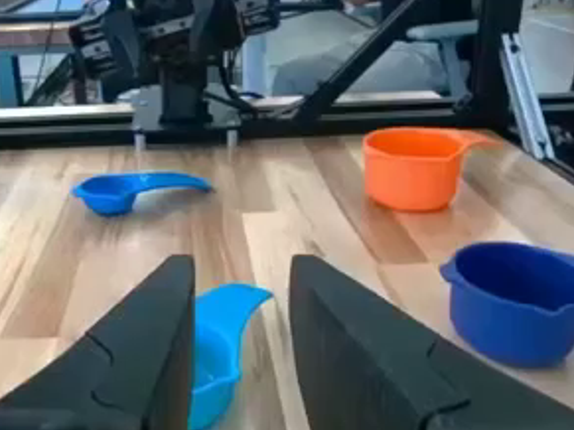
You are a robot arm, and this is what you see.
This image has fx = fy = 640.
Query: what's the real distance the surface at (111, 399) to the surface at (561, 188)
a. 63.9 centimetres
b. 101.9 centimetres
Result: a
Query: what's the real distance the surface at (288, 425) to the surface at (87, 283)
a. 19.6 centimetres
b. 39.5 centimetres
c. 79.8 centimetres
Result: a
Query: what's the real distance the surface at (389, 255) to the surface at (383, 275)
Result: 2.9 centimetres.
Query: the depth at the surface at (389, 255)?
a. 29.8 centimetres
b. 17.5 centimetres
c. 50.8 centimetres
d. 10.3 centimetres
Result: c
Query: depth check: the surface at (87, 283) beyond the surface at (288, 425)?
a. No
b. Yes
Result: b
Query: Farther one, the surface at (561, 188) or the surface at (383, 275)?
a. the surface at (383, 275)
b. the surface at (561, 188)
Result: b
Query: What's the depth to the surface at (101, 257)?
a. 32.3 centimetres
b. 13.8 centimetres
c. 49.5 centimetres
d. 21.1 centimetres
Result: c
